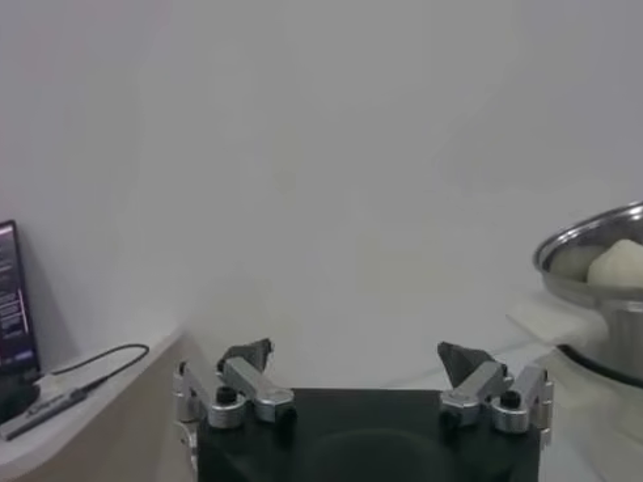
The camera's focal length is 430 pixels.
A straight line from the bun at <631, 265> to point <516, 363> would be twenty-eight centimetres long.
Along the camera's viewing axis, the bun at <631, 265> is forty-one centimetres out.
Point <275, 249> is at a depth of sixty-nine centimetres.
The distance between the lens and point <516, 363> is sixty-four centimetres.
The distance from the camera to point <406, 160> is sixty-six centimetres.
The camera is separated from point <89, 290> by seventy-two centimetres.
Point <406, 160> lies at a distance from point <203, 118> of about thirty-two centimetres.
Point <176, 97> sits sixty-eight centimetres from the camera.
